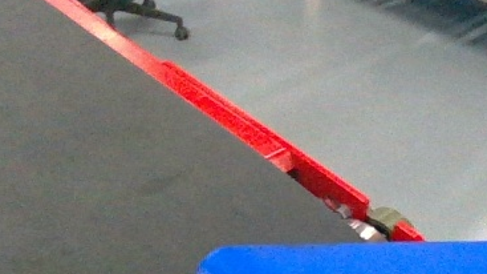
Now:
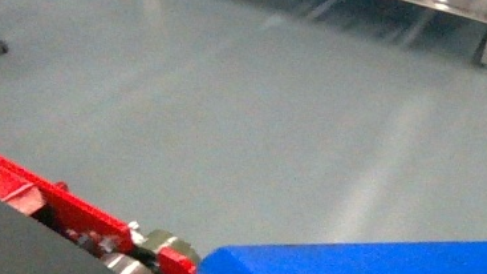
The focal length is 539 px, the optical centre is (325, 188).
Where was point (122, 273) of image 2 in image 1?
[366, 237]
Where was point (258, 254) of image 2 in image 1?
on the gripper
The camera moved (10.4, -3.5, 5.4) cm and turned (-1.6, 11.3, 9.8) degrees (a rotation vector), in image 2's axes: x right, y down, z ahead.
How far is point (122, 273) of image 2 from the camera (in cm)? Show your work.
Match in image 1: (366, 237)
Lens distortion: small
Without the rotation = (366, 237) rotated by (1.6, -11.3, -9.8) degrees = (266, 223)
Disparity in x = 266 - 122 = 144 px
Pixels from centre = 266 - 325 = -59 px
Depth = (focal length * move right - pixels from centre * move ahead) / disparity = (539 * 10.4 - (-59) * 5.4) / 144 = (5605.6 - (-318.6)) / 144 = 5924.2 / 144 = 41.1 cm
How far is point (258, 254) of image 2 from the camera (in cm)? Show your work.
Match in image 1: it moves with the camera, so can't triangulate
Depth: about 7.5 cm
